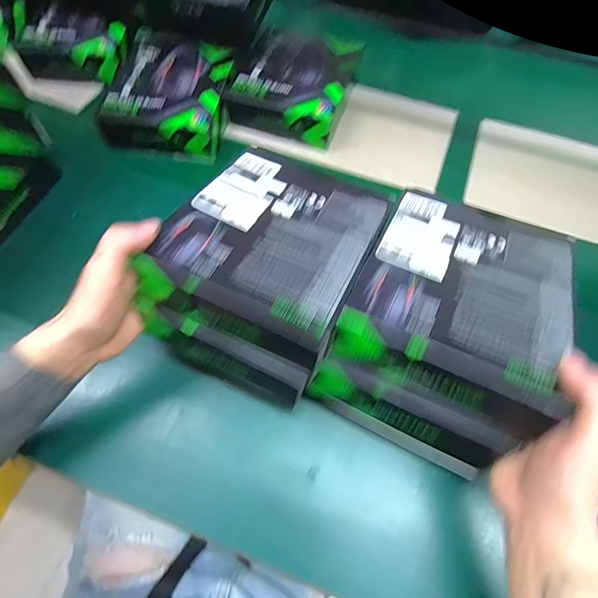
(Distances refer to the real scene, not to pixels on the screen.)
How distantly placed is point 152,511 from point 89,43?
0.67m

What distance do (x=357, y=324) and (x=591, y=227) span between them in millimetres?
522

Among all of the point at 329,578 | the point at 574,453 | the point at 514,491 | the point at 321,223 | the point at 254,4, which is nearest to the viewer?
the point at 574,453

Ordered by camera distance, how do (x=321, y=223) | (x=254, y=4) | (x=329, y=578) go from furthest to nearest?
(x=254, y=4)
(x=329, y=578)
(x=321, y=223)

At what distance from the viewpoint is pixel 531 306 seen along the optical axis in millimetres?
275

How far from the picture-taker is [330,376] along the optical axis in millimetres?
304

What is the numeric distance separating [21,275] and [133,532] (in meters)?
0.36

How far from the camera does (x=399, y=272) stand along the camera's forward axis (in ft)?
0.94

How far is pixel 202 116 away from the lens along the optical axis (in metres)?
0.49

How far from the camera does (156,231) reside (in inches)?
10.49

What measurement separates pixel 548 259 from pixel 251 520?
0.47 meters

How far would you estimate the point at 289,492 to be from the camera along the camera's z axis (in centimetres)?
50.8

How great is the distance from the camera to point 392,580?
424 mm

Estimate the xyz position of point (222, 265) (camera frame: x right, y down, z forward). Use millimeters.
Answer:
(-57, -25, 274)

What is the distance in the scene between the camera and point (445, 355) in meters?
0.24

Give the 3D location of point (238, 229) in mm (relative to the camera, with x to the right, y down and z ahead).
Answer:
(-49, -57, 301)

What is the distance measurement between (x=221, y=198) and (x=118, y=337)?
14.4 centimetres

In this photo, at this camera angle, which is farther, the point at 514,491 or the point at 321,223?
the point at 321,223

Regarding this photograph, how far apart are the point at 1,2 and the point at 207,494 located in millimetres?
810

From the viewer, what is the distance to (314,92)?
51.2 centimetres

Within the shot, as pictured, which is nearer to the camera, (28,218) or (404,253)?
(404,253)

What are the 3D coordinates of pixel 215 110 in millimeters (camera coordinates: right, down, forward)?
(-111, -252, 492)

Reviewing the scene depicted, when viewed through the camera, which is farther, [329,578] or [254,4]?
[254,4]
